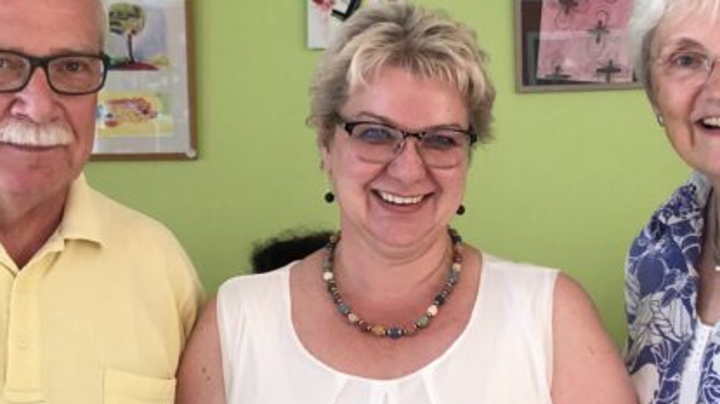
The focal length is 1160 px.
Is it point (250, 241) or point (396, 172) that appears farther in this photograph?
point (250, 241)

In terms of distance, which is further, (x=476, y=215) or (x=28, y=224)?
(x=476, y=215)

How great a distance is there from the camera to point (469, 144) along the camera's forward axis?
5.34 ft

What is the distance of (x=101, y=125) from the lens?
14.0 feet

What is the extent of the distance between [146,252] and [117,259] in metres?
0.06

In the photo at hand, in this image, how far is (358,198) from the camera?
1.60 m

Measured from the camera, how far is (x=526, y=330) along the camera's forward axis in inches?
62.4

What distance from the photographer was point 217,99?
4.31 meters

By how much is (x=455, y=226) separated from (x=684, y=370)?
2.87 m

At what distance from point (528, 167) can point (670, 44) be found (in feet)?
8.79

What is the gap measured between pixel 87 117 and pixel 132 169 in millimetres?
2735

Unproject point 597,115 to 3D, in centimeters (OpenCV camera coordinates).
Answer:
(88, -32, 430)

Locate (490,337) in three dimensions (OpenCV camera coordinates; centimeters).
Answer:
(18, 19, 159)

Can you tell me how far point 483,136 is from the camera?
166 cm

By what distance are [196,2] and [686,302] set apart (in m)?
2.94

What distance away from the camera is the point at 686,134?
5.42 ft

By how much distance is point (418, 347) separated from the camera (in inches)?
63.3

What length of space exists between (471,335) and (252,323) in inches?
12.3

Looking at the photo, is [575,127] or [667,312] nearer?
[667,312]

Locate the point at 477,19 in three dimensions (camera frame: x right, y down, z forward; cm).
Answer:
(43, -66, 428)

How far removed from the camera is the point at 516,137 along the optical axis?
14.2 feet
